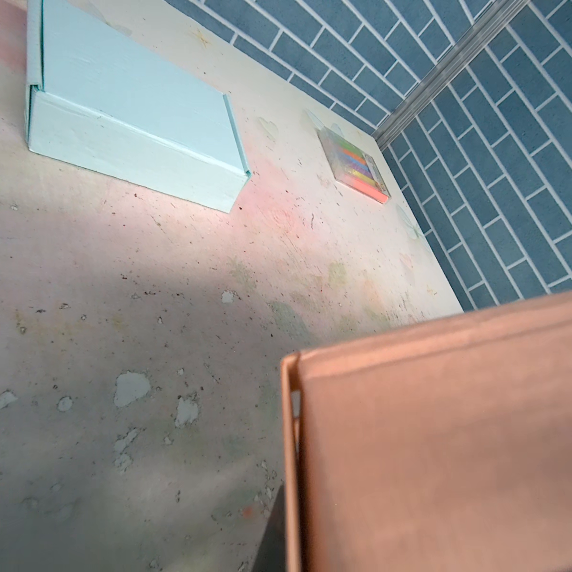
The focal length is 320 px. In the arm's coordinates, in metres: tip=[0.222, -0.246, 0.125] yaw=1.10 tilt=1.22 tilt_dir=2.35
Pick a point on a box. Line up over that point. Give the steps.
Box: pixel (121, 116)
Where the gripper would land: (150, 530)
Offset right in the picture ≈ -0.094 m
Offset up in the picture ≈ 0.218 m
Picture right, in the arm's axes = (cos(yaw), sin(yaw)) = (cos(1.10), sin(1.10)) = (0.454, 0.891)
Picture up, in the arm's axes = (-sin(yaw), cos(yaw)) = (-0.891, 0.454)
Move = offset right × picture right + offset up × picture up = -0.094 × (0.454, 0.891) + 0.218 × (-0.891, 0.454) = (-0.237, 0.015) m
Goal = tip + move = (0.222, -0.246) + (-0.237, 0.015) = (-0.015, -0.231) m
Distance to move = √((-0.237)² + 0.015²) = 0.237 m
Lined up to begin with (within 0.02 m)? 0.237 ≥ 0.02, so no
